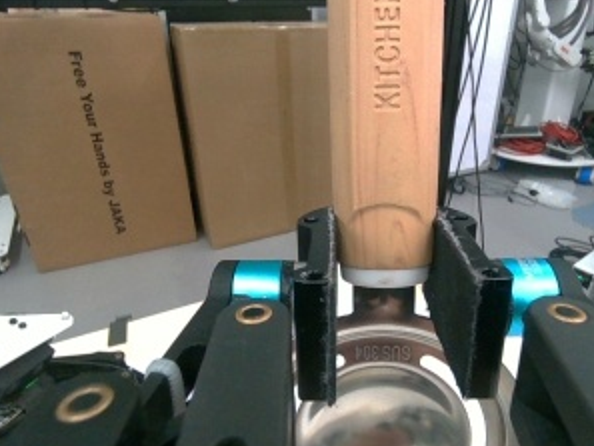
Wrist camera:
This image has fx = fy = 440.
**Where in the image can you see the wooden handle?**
(385, 117)

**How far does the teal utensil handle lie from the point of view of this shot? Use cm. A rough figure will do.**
I can't see the teal utensil handle here.

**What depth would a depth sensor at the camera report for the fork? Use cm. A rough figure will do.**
I don't see the fork anywhere in the frame.

